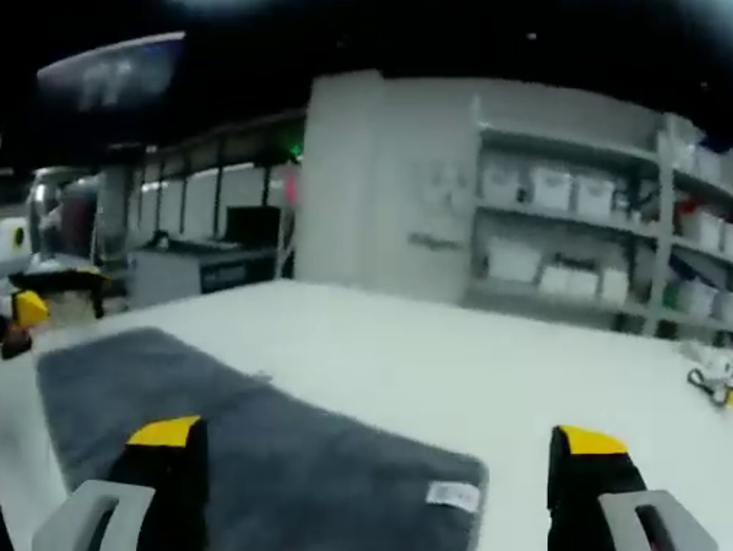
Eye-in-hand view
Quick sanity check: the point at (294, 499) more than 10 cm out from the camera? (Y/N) Y
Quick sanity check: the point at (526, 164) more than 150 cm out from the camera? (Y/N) Y
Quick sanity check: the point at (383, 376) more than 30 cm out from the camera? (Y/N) Y
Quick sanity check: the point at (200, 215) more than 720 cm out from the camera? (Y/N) N
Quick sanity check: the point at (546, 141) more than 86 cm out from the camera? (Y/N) Y
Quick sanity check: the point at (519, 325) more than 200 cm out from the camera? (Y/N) N
